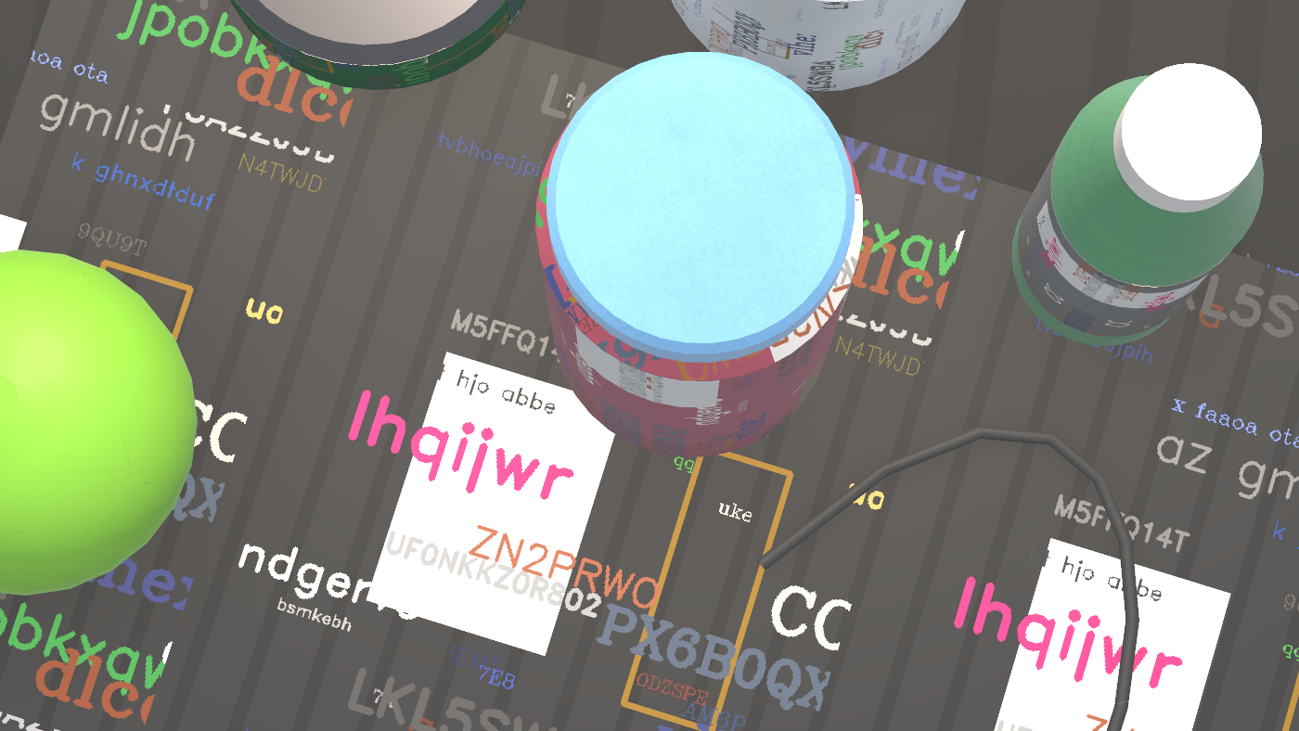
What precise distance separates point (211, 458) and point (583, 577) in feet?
0.324

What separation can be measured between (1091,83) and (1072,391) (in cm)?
8.0

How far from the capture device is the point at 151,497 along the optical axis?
2.609ft

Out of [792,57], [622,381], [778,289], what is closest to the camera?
[778,289]

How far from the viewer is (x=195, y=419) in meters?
0.814

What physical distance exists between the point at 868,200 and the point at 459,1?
117mm

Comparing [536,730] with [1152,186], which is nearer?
[1152,186]

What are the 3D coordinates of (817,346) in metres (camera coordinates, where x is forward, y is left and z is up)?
(0.751, -0.038, 0.004)

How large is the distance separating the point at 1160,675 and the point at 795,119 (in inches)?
8.30

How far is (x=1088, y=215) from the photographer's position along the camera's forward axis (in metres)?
0.751

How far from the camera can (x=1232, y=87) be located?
28.29 inches

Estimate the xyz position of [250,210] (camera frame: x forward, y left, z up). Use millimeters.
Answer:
(860, 102, 40)

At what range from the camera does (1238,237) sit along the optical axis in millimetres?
755

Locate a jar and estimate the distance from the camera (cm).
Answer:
(697, 250), 70.2 cm

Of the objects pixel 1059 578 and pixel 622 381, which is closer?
pixel 622 381

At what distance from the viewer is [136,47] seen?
0.866 meters

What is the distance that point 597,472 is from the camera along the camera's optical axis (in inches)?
33.43

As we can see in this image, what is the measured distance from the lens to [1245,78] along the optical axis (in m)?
0.865
